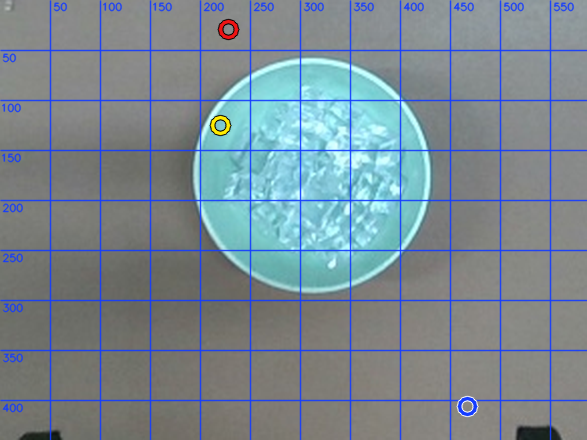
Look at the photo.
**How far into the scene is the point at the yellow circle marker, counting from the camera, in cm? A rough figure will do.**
45 centimetres

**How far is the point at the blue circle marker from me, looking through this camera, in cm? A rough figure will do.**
52 centimetres

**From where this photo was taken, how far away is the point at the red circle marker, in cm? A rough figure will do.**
48 centimetres

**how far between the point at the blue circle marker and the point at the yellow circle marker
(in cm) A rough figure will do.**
25 centimetres

